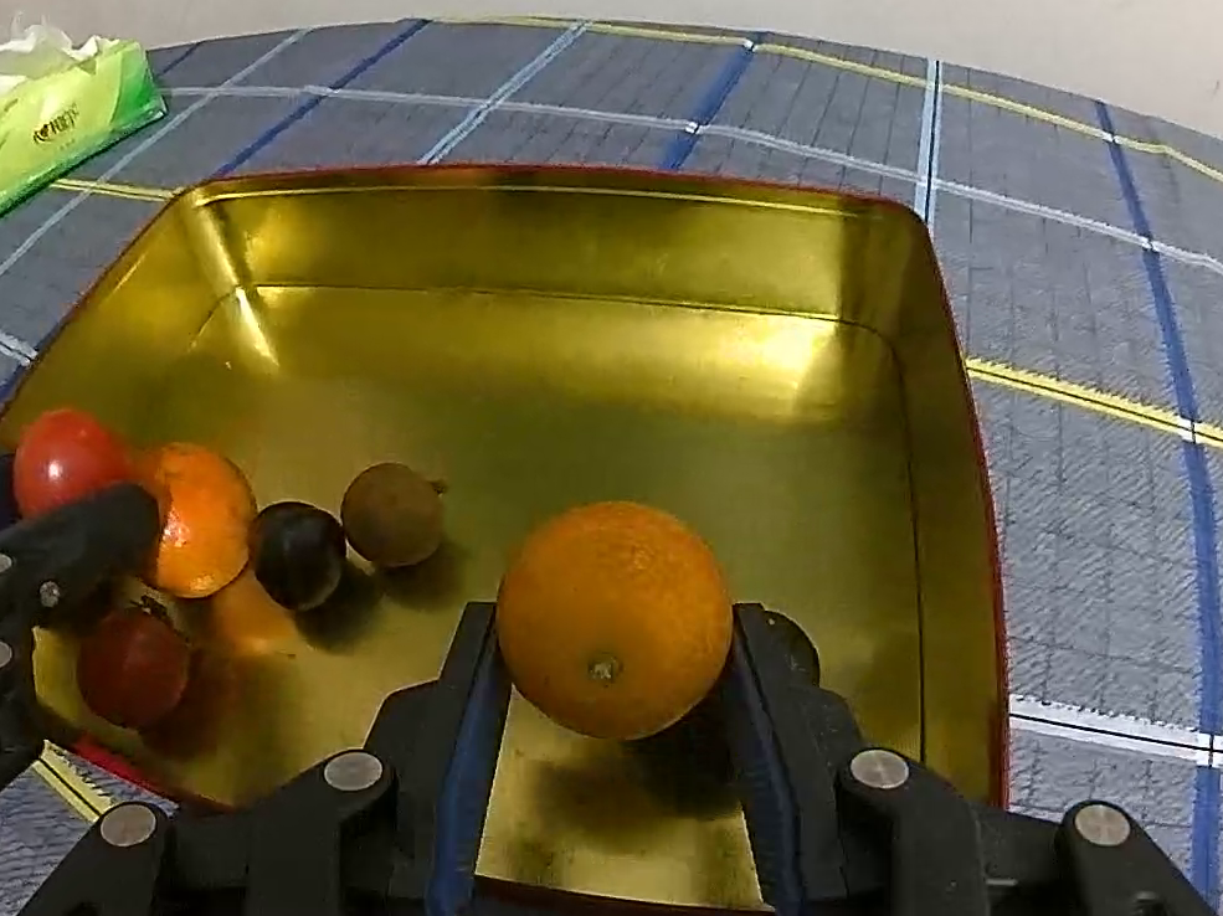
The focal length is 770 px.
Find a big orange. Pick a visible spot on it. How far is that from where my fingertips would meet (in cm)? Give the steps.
Where the fingertips would meet: pixel (620, 640), depth ~ 12.9 cm
Big orange: pixel (613, 619), depth ~ 9.8 cm
Ahead = object depth - fingertip depth = 9.8 - 12.9 = -3.1 cm
Right of the fingertips ~ -0.1 cm
Down from the fingertips ~ -1.2 cm
Distance = sqrt(ahead**2 + right**2 + down**2) = sqrt((-3.1)**2 + (-0.1)**2 + (-1.2)**2) = 3.3 cm
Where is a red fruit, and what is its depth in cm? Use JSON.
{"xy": [135, 665], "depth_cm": 14.2}
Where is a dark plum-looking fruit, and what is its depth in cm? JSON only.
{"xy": [301, 554], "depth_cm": 16.3}
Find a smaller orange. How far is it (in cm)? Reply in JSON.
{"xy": [198, 520], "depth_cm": 16.1}
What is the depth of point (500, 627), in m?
0.106
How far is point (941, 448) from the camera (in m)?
0.162
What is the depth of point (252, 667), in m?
0.165
